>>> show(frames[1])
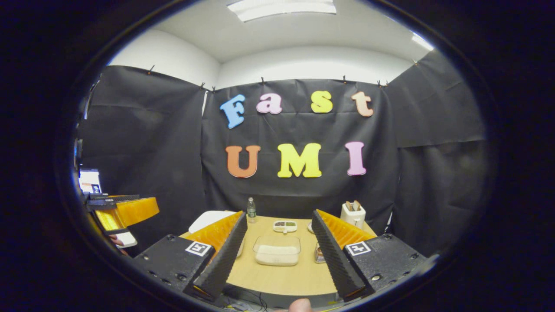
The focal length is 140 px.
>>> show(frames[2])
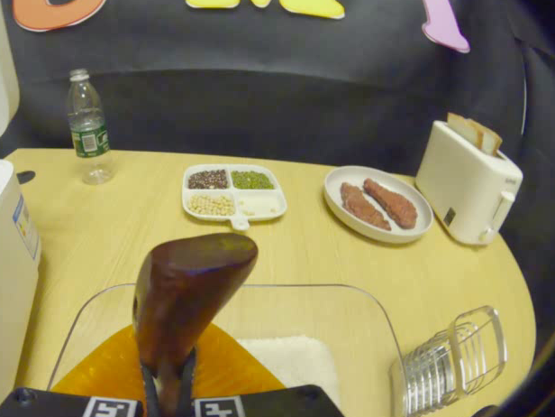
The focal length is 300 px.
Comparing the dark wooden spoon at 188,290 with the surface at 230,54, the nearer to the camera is the dark wooden spoon at 188,290.
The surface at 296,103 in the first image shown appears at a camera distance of 118.0 centimetres.
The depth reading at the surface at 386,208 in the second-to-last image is 91.8 centimetres.
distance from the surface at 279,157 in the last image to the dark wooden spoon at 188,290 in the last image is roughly 64.6 centimetres
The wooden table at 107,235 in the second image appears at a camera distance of 33.3 centimetres.
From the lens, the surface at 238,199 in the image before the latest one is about 116.0 centimetres away.
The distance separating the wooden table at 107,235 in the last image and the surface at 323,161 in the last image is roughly 54.1 centimetres.
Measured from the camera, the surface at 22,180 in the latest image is 40.4 centimetres away.
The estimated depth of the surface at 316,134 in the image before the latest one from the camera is 114.1 centimetres.
